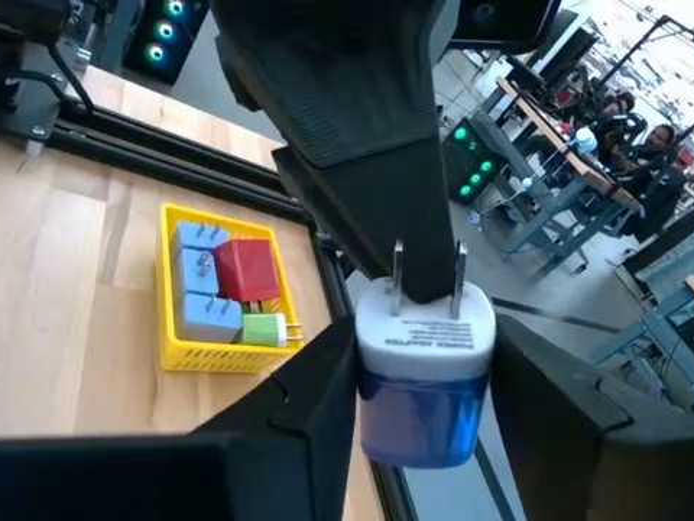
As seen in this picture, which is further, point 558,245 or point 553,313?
point 558,245

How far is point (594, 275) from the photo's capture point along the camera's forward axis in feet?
14.219

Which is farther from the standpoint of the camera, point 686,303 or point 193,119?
point 686,303

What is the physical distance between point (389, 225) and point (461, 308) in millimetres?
24

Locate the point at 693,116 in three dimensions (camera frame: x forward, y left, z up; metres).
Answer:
(3.778, -2.988, 1.242)

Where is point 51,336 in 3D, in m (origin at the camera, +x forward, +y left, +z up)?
(0.361, 0.217, -0.056)

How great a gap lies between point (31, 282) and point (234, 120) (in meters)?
2.295

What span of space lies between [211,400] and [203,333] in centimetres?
6.0

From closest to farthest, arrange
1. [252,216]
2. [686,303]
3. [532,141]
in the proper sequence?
[252,216] < [686,303] < [532,141]

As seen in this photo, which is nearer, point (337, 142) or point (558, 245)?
point (337, 142)

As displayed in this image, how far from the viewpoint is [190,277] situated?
39.7 cm

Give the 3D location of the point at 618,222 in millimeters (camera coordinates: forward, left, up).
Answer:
(3479, -2114, 299)

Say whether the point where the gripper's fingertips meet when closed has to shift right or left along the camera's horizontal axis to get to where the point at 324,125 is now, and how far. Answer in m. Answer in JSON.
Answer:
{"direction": "left", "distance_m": 0.024}

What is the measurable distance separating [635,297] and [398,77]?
213.21 inches

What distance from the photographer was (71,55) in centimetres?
57.4

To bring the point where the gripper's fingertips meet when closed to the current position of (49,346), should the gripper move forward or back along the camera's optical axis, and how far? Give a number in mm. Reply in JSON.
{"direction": "forward", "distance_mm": 248}

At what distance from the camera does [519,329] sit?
3.68 inches

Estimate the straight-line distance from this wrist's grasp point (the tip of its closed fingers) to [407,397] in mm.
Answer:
18

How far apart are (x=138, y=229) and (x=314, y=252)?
0.705ft

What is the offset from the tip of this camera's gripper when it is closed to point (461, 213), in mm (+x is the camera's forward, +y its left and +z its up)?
(3395, -859, 375)

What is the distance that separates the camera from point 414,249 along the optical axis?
0.104 m

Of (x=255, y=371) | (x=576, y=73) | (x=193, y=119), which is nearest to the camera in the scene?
(x=255, y=371)

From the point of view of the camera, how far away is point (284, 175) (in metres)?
0.158

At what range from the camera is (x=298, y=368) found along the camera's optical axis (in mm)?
78

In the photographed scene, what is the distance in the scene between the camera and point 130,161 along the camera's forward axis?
0.519m

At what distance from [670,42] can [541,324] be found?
3.003 m

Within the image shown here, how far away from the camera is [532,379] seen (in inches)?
2.98
